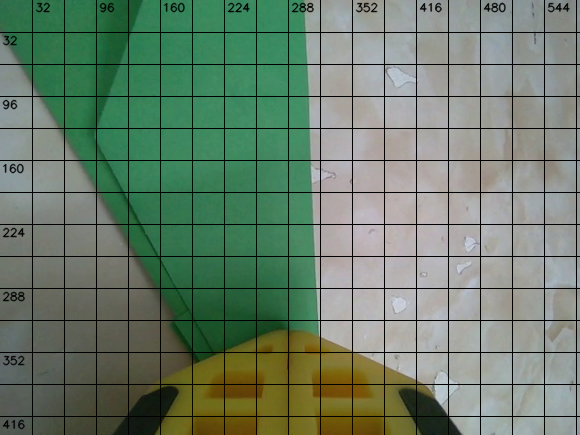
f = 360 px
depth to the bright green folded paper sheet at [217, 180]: 0.080 m
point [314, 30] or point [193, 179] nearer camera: Point [193, 179]
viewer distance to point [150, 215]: 0.075 m
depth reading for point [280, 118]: 0.086 m
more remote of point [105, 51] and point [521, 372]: Point [521, 372]
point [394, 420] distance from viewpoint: 0.055 m
